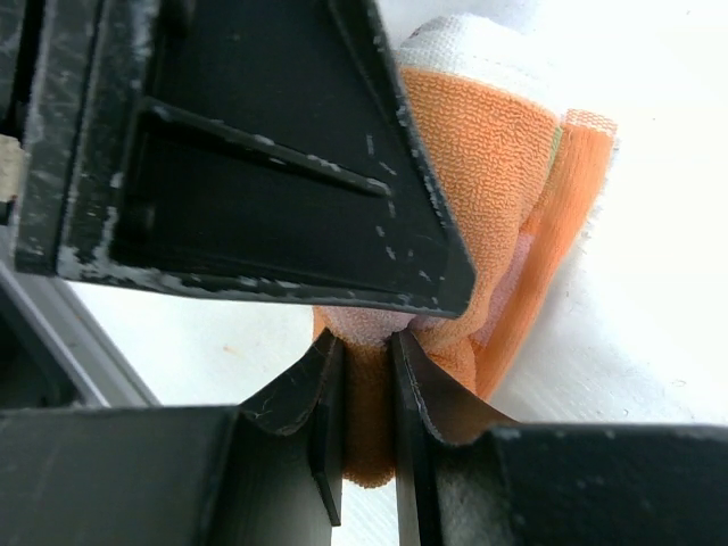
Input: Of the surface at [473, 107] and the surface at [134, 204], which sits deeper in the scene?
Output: The surface at [473, 107].
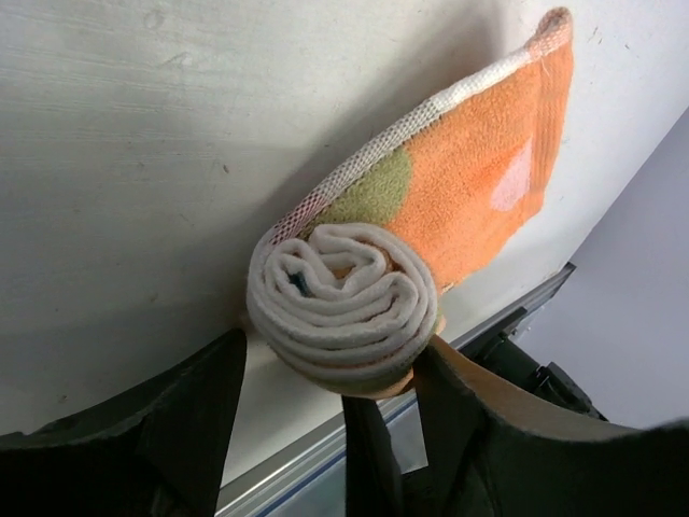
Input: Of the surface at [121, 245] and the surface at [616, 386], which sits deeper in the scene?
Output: The surface at [616, 386].
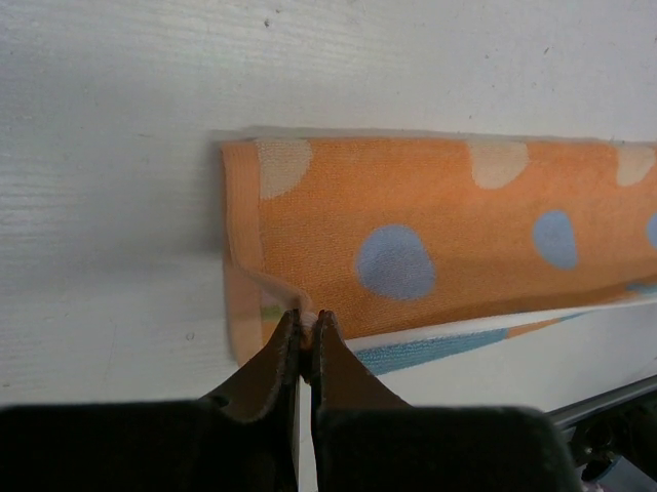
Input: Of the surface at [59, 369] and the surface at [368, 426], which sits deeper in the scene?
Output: The surface at [59, 369].
